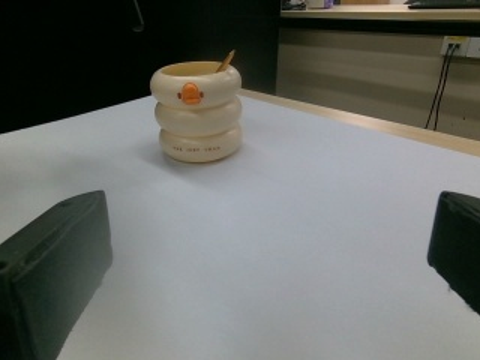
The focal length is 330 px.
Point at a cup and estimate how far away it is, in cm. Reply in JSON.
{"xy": [197, 113], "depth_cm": 34.4}
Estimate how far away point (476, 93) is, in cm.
123.2
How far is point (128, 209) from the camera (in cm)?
30.4
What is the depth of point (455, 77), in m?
1.251
